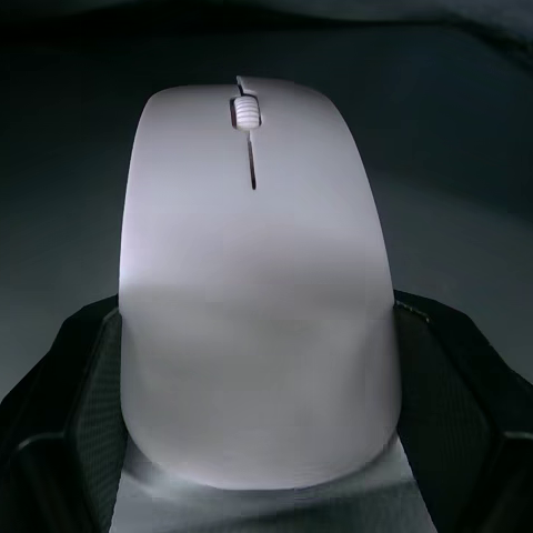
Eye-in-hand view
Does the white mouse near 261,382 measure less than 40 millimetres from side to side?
no
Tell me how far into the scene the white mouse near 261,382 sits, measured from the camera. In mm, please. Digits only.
79
